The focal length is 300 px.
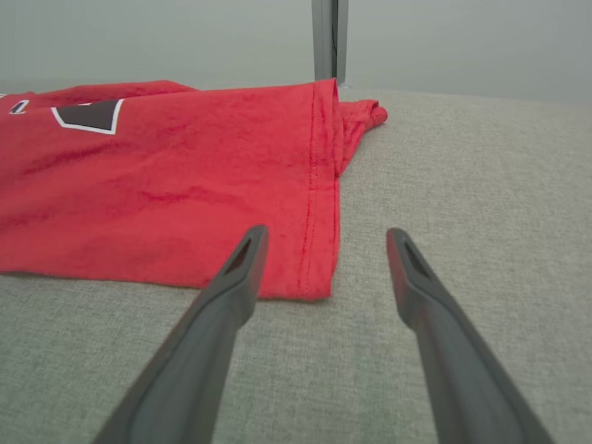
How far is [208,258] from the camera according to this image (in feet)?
0.536

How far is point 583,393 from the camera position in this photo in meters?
0.114

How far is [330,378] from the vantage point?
0.429 ft

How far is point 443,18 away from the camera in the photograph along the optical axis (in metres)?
0.480

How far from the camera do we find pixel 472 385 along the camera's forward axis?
0.057 m

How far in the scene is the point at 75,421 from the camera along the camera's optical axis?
13.3 cm

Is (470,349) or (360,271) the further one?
(360,271)

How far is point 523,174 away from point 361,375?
0.190 metres

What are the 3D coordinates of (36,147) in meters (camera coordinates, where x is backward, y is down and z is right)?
(-0.197, -0.046, -0.159)

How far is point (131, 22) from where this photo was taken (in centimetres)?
63.5

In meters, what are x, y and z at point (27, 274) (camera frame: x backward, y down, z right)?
(-0.182, 0.030, -0.151)

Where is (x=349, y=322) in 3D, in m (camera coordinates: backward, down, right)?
(-0.145, 0.049, 0.026)

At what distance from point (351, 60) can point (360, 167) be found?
17.82 inches

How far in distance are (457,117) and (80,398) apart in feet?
1.099

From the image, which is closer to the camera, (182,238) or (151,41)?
(182,238)

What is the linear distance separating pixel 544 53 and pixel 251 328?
0.652m

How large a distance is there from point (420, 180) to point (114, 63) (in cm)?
78.9

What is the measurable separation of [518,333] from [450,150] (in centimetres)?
14.9

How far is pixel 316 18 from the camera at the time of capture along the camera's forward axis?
21.29 inches

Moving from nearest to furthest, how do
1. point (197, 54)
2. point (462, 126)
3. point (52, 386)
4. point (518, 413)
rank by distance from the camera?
point (518, 413) < point (52, 386) < point (462, 126) < point (197, 54)

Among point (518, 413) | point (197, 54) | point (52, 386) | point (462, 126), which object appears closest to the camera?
point (518, 413)

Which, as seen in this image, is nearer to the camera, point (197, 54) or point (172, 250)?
point (172, 250)

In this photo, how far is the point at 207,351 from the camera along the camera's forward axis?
67 millimetres
